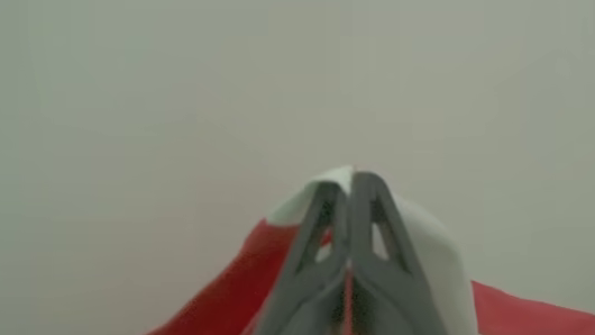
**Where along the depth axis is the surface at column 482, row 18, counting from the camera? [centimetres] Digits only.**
42.8

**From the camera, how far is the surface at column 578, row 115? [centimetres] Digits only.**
48.5

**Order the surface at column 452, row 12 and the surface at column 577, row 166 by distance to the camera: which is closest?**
surface at column 452, row 12

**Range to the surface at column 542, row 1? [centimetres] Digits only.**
43.8

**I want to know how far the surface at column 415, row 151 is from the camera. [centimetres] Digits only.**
44.5

